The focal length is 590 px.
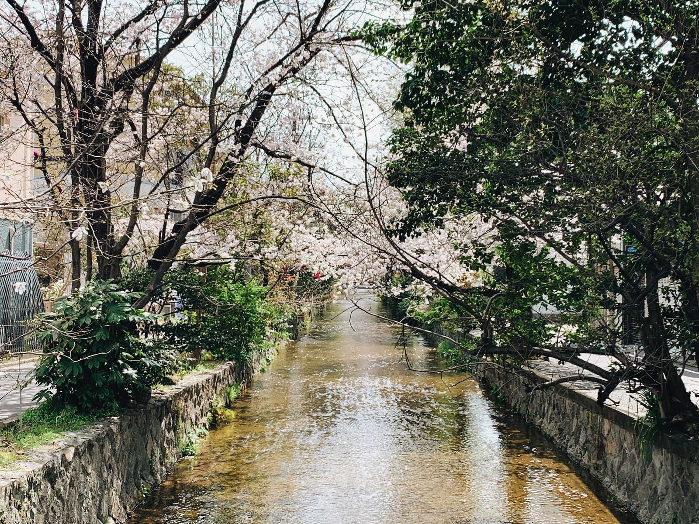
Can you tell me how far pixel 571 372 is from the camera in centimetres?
1032

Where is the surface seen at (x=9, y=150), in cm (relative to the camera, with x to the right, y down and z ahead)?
(-675, -221, 1166)

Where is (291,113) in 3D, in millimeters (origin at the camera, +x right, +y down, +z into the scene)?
(-1112, -2837, 11180)

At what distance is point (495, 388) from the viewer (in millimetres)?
13148

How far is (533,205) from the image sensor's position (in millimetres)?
6137

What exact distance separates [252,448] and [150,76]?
7.06 metres

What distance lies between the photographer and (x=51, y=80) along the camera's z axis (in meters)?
13.0

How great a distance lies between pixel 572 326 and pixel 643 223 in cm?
168

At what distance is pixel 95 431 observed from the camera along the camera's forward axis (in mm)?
5883

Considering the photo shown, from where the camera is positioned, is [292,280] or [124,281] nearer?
[124,281]

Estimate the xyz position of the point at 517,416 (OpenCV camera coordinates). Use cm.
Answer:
(326, 300, 1136)

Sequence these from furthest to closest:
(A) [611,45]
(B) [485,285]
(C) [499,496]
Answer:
(B) [485,285], (C) [499,496], (A) [611,45]

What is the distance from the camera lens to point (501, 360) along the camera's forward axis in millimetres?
8125

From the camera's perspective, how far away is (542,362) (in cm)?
1191

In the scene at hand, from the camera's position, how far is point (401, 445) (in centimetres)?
931

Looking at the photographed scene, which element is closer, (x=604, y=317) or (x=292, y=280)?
(x=604, y=317)

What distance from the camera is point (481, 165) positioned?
21.1 feet

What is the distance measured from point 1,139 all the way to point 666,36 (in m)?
6.24

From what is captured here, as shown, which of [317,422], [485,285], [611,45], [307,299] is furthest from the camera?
[307,299]

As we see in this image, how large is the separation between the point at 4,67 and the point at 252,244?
6.23 meters

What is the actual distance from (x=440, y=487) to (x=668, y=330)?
3.37 metres

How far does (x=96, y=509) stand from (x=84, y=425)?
0.86 m

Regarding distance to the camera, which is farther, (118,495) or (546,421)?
(546,421)
